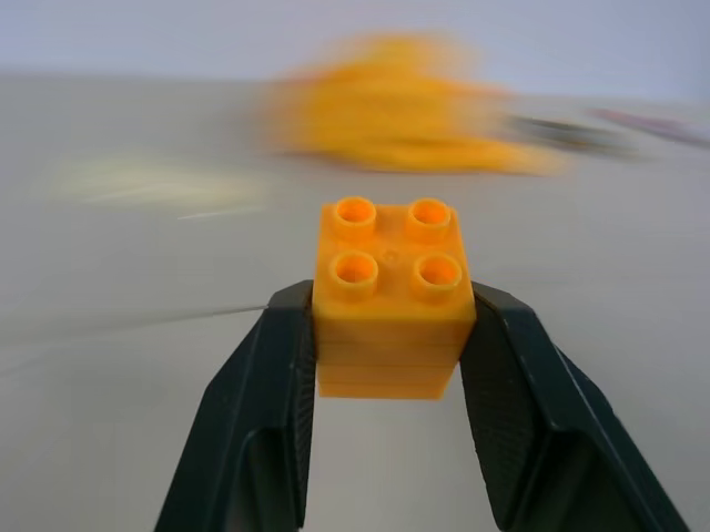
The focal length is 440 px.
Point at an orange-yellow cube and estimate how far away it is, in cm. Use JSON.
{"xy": [391, 297], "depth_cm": 8.4}
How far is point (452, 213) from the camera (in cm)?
9.5
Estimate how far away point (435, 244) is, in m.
0.093
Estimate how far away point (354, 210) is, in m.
0.097
